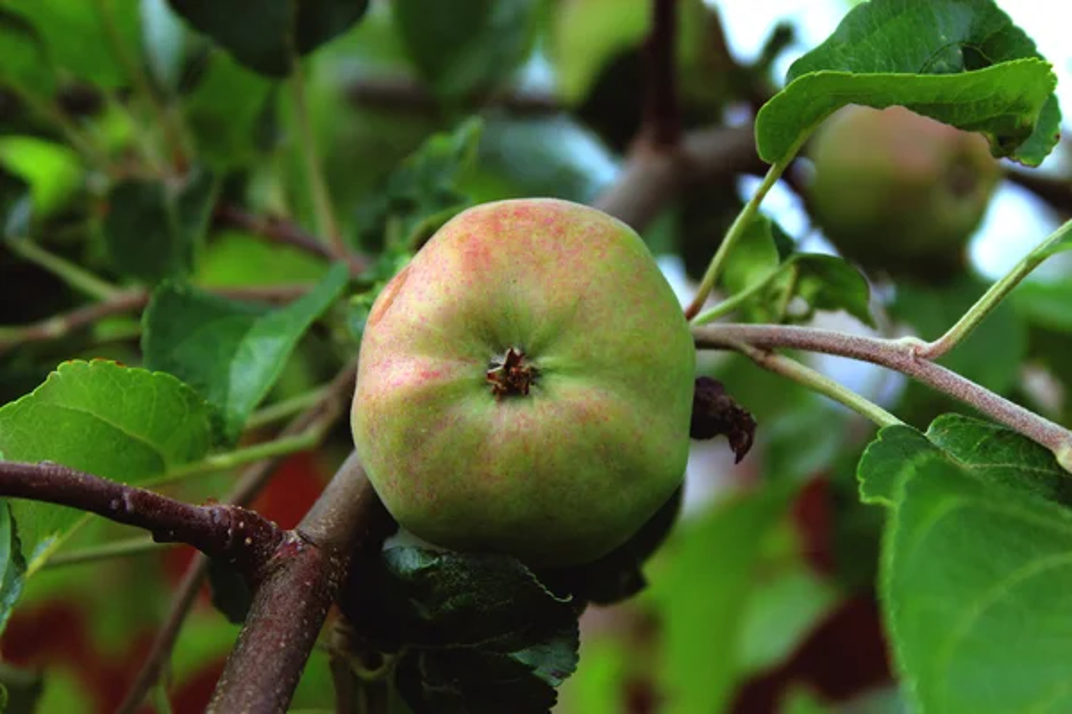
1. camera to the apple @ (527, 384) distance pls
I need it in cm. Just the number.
32.3
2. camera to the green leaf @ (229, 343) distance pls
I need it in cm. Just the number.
39.4
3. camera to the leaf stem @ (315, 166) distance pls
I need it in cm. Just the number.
48.4
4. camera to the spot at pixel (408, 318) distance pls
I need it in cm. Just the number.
33.0
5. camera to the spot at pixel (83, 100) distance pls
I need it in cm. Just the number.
63.0
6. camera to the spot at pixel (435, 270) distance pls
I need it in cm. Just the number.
33.3
